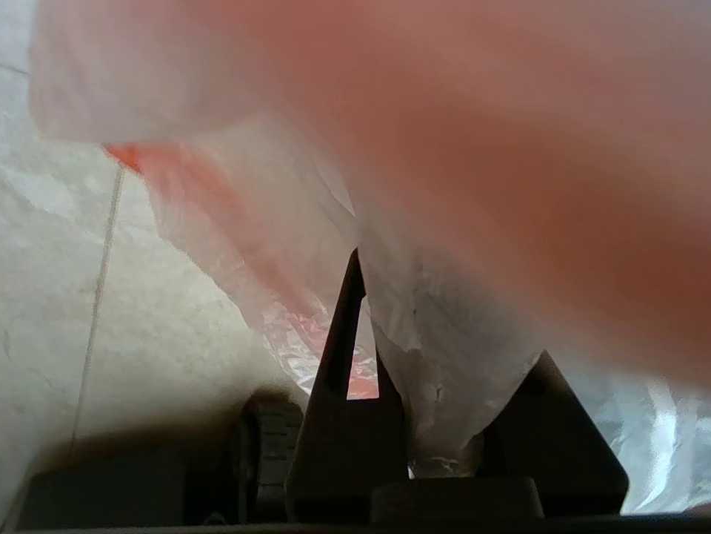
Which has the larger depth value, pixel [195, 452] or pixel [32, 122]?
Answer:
Pixel [195, 452].
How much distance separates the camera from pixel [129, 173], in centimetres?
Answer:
About 35.7 cm.
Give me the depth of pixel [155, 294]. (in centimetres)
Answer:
About 44.3 cm.
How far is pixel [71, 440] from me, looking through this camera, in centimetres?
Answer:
About 57.9 cm.
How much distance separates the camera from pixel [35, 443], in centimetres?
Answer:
About 57.2 cm.
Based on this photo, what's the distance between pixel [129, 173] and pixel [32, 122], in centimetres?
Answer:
About 6.3 cm.
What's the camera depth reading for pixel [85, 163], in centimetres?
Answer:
About 34.7 cm.
